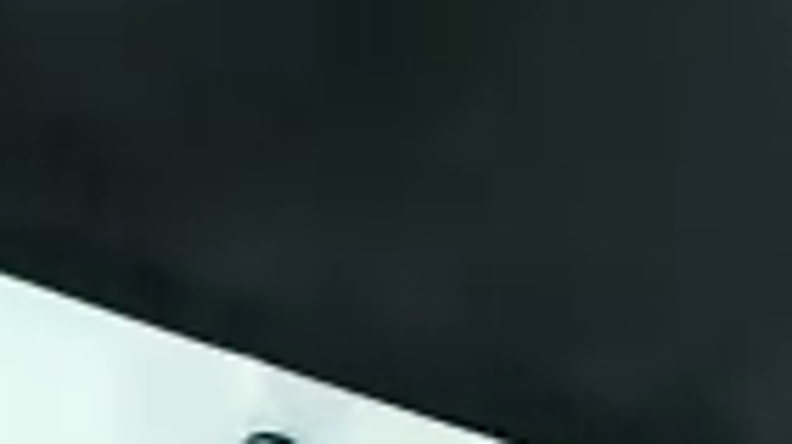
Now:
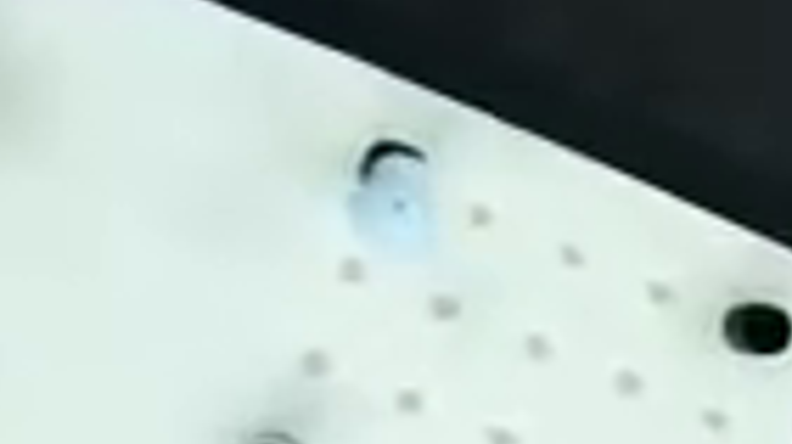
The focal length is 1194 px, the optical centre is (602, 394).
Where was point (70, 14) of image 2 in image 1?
out of view
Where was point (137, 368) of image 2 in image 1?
out of view
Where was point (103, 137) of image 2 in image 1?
out of view
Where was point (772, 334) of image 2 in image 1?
out of view
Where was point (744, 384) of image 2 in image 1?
out of view
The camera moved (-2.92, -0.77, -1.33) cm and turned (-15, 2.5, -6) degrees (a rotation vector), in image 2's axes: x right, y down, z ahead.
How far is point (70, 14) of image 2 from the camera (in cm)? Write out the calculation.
Same point in image 1: out of view, so can't triangulate
Depth by eye ≈ 21.4 cm
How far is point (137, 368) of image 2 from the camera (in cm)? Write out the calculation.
Same point in image 1: out of view, so can't triangulate
Depth by eye ≈ 22.0 cm
